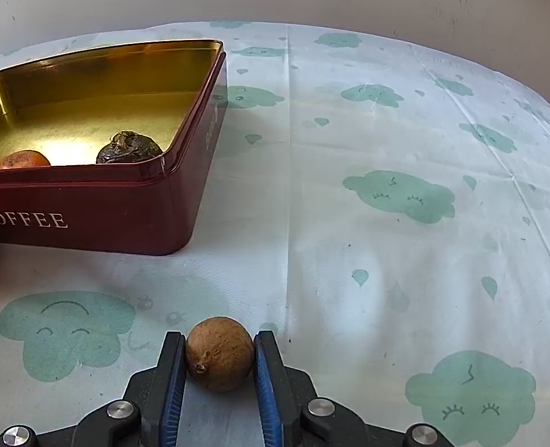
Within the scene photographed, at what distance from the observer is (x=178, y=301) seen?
0.139 metres

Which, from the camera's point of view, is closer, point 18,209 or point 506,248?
point 18,209

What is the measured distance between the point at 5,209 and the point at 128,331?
0.090 metres

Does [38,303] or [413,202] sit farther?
[413,202]

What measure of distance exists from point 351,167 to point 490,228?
0.099 metres

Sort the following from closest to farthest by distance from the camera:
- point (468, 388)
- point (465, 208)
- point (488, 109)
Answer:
point (468, 388) → point (465, 208) → point (488, 109)

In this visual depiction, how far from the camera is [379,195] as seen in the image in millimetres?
198

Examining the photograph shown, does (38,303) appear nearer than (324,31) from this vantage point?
Yes

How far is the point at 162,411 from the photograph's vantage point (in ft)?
0.226

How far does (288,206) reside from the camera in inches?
7.29

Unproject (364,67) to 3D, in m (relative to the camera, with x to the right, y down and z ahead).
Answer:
(0.107, -0.178, 0.360)

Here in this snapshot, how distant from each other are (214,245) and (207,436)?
0.287 feet

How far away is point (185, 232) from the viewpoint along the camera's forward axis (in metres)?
0.157

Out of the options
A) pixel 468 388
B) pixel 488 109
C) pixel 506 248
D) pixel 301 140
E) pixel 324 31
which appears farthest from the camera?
pixel 324 31

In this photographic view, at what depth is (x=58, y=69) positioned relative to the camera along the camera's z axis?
9.77 inches

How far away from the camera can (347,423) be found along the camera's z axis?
69 millimetres

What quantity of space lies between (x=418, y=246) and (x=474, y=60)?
610 mm

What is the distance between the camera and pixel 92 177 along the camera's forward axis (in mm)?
123

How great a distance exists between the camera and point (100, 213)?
0.136 meters

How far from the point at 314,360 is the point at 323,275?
0.134ft

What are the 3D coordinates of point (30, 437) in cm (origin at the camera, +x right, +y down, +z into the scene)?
(-5.2, 4.6, 5.0)

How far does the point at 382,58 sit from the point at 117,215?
0.390m

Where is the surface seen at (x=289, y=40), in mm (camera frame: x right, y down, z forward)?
(27, -238, 409)
